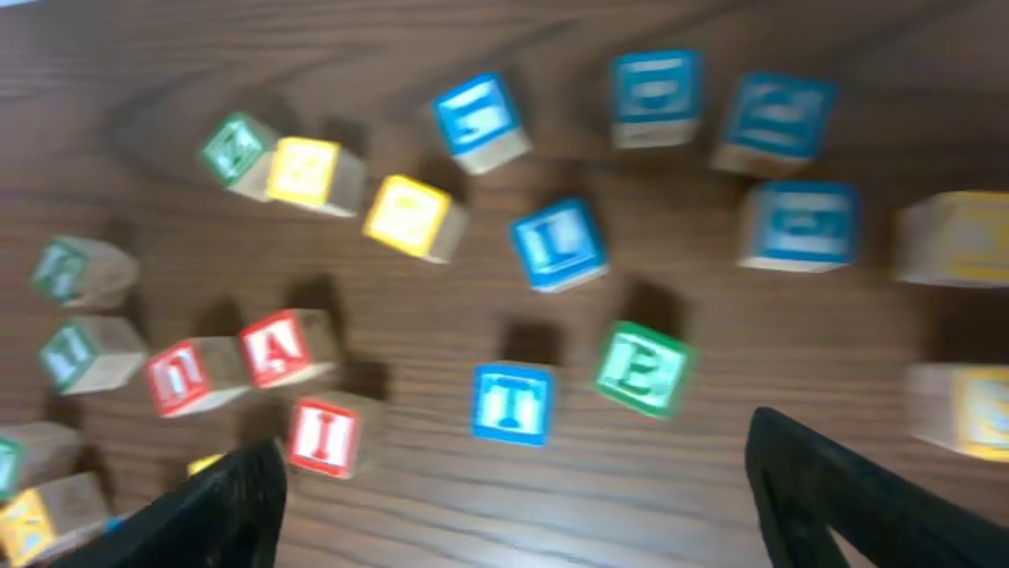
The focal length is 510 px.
Q: Sweeping a sheet leftward across the whole view, which ends up covered first: the green-topped cube at column 647, row 360 or the yellow-topped end cube at column 306, row 156?
A: The green-topped cube
Q: If a box is put right beside the yellow-topped end cube at column 306, row 156 on its right-hand side in the picture, is it horizontally closer to the green-topped cube at column 647, row 360 than the yellow-topped end cube at column 306, row 156 is?
A: Yes
